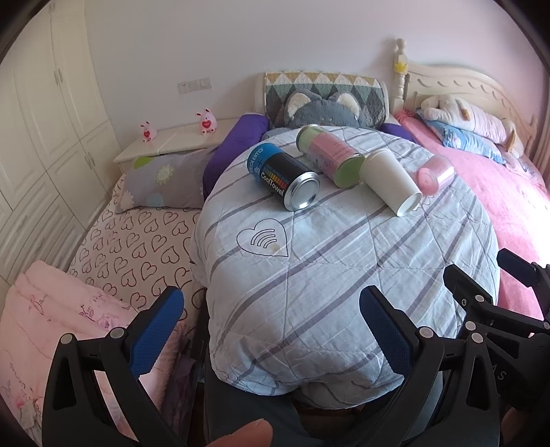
Query: Please tell me whether the heart-pattern mattress at 137,248 or point 266,285 is farther from the camera. Answer in a sentence.
Result: My answer is the heart-pattern mattress at 137,248.
Query: From where this photo was taken, how far away is point 140,332? Tell me briefly.
Result: Estimated at 6.6 cm.
Query: What depth does the camera see point 250,222 at? Answer in a sentence.
Result: I'd say 29.1 cm.
Query: Depth to point 295,365, please. Answer in a sentence.
Result: The depth is 19.7 cm.
